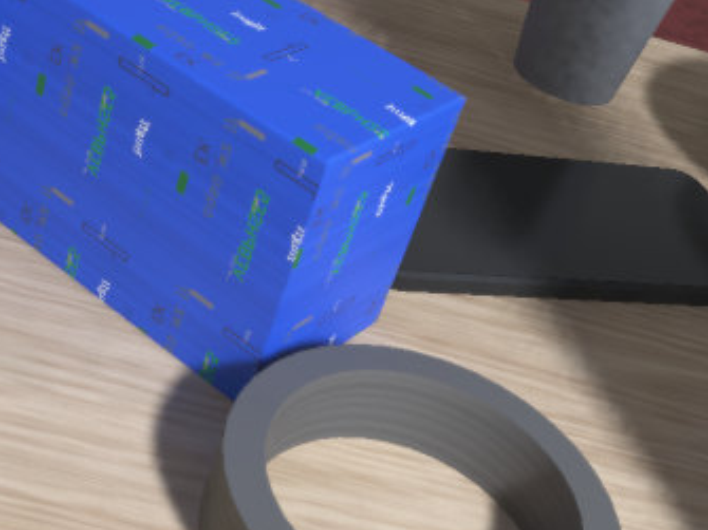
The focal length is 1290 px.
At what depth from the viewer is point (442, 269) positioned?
400 millimetres

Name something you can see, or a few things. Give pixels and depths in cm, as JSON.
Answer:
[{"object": "phone", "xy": [580, 235], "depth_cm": 44.2}, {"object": "box", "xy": [195, 142], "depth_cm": 31.0}]

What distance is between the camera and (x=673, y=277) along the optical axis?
437 millimetres

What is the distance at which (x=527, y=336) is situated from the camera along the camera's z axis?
1.308ft

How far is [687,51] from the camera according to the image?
2.086ft

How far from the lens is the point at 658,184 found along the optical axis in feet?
1.608

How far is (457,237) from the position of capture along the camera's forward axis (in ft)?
1.369

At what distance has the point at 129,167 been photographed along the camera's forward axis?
0.326m
